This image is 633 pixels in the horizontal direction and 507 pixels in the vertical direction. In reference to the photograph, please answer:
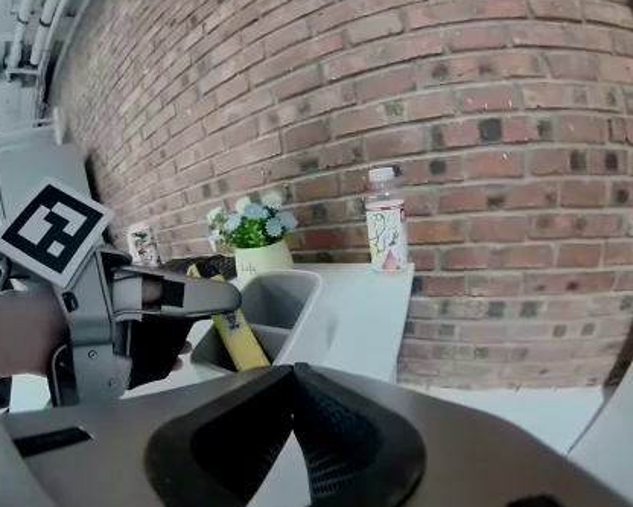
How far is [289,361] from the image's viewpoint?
0.526ft

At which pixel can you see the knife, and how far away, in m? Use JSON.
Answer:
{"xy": [239, 341], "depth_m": 0.189}

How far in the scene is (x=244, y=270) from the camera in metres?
0.456

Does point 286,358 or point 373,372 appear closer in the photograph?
point 286,358

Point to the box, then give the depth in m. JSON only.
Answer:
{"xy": [280, 293], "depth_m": 0.254}

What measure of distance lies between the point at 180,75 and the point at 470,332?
1.030 metres

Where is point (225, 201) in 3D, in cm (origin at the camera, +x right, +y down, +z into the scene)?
(-25.3, -14.6, 60.8)

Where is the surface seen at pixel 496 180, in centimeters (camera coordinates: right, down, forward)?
(32.1, -12.7, 34.8)

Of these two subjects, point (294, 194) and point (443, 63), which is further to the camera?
point (294, 194)

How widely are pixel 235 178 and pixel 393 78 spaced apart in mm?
433

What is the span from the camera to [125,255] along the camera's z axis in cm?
12.4

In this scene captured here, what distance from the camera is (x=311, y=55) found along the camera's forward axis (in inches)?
15.23

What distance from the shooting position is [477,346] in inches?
18.07

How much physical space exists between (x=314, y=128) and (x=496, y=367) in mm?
688

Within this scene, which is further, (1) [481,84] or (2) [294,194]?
(2) [294,194]

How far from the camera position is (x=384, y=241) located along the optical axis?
0.369 metres

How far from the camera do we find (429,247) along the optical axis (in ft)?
1.440

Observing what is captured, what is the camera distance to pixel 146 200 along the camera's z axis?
2.547 feet

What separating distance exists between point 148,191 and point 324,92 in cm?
76.3
